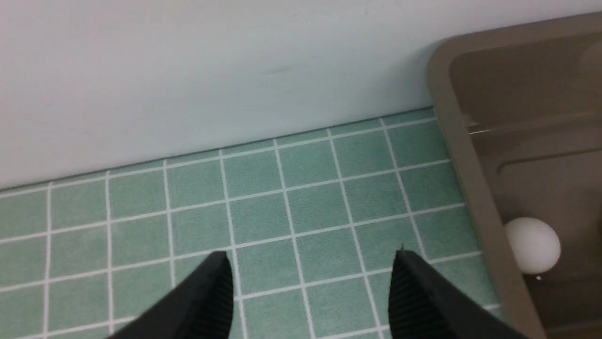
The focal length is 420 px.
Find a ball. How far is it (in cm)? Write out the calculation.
Location: (534, 239)
Endpoints: (525, 217), (545, 271)
Span in the image = sqrt((545 - 525)**2 + (271 - 217)**2) = 58 px
Actual span ~ 4.1 cm
Depth = focal length * actual span / span in the image = 420 * 4.1 / 58 = 29.7 cm
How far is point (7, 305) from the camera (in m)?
0.324
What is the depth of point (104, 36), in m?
0.235
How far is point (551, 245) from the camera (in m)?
0.306
